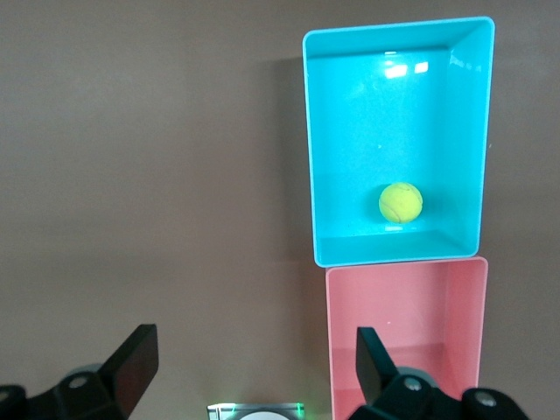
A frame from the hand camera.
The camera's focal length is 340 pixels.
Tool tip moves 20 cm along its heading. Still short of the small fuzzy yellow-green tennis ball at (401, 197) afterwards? Yes
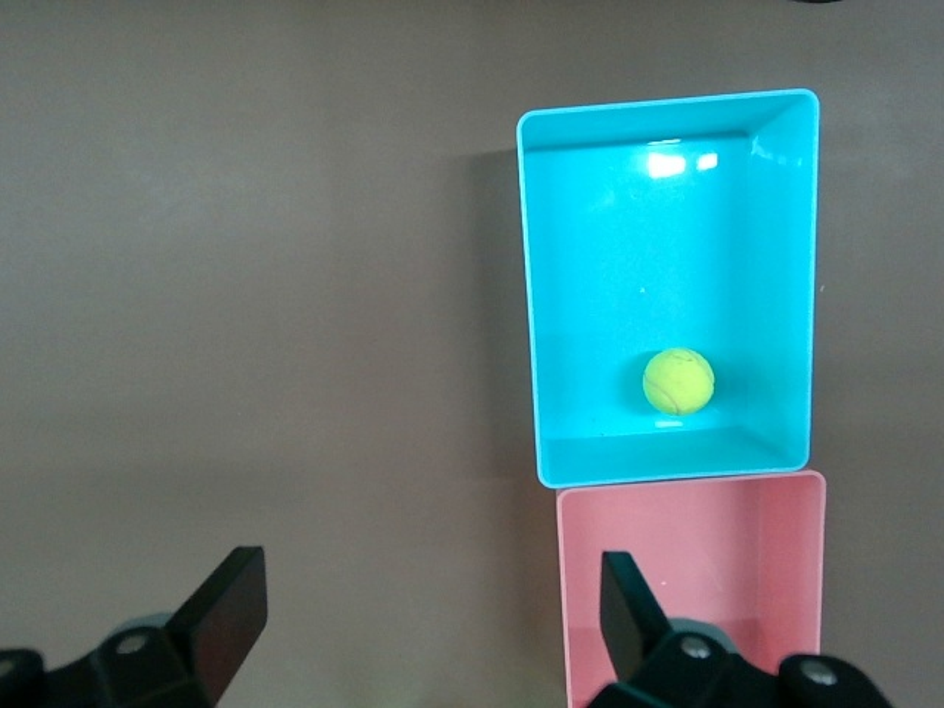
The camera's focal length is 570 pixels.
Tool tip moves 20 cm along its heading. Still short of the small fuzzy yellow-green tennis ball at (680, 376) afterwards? Yes
